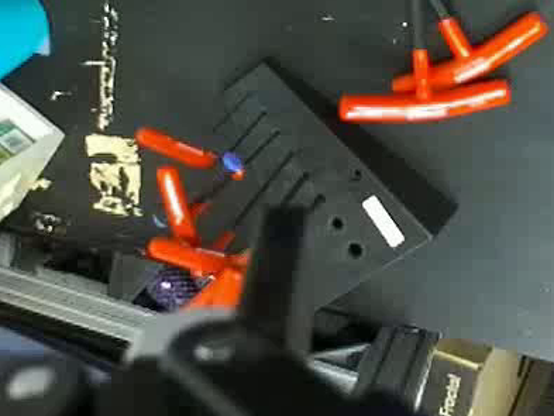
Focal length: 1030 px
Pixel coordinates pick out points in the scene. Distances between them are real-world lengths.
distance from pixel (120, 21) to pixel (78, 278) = 25.6 cm
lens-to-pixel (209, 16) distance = 84.6 cm
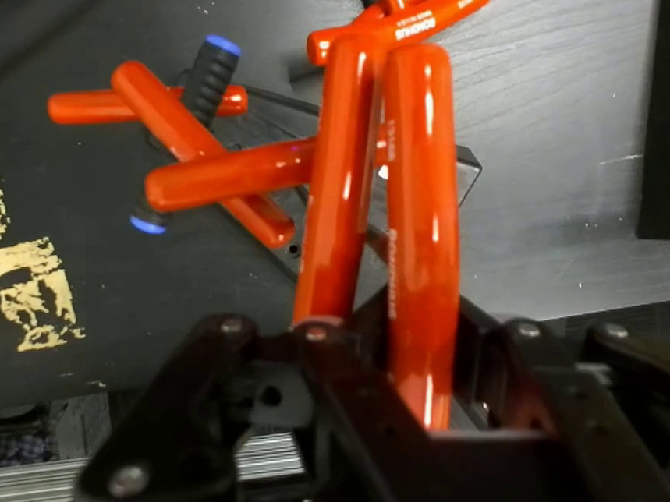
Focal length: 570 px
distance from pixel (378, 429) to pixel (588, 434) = 3.1 cm
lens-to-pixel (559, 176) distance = 42.1 cm
